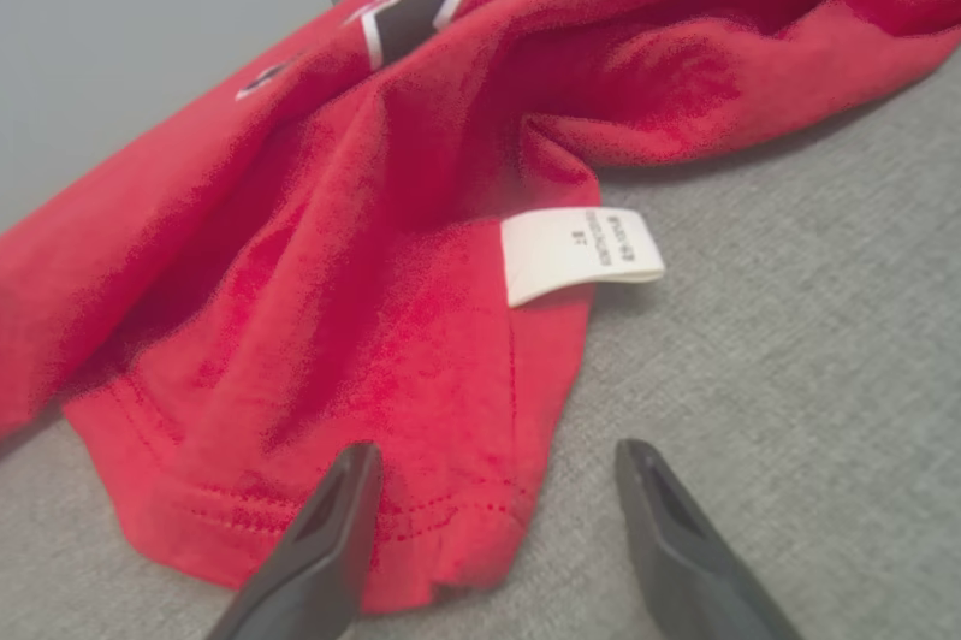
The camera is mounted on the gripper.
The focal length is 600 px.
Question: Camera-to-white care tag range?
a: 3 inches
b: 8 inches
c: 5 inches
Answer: c

